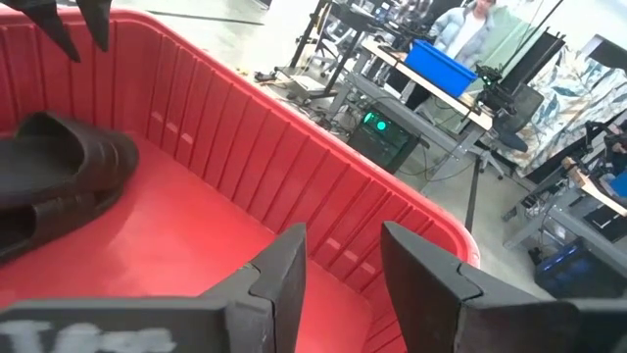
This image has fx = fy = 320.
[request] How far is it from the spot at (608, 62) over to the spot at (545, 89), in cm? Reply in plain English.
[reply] Roughly 65 cm in a straight line.
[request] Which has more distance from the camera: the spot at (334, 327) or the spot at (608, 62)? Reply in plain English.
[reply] the spot at (608, 62)
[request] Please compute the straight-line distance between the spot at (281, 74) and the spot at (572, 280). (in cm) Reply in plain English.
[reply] Best guess: 315 cm.
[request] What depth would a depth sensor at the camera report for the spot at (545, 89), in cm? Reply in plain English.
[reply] Depth: 399 cm.
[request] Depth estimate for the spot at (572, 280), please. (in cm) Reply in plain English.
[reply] It's 250 cm away.
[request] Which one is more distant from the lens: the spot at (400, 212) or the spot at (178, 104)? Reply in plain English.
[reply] The spot at (178, 104) is the farther one.
